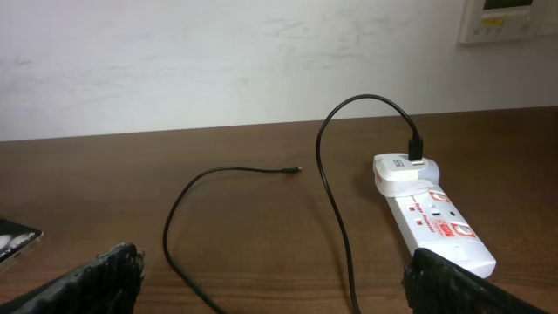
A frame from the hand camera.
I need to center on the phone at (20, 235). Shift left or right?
left
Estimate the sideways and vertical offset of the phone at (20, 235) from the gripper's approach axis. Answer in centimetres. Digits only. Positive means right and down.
-33.2, 17.3
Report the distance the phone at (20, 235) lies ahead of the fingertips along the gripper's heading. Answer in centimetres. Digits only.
21.3
